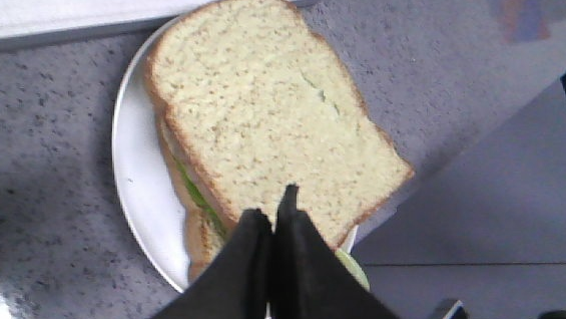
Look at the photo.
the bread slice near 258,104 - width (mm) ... 139
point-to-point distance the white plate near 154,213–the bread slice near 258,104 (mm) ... 79
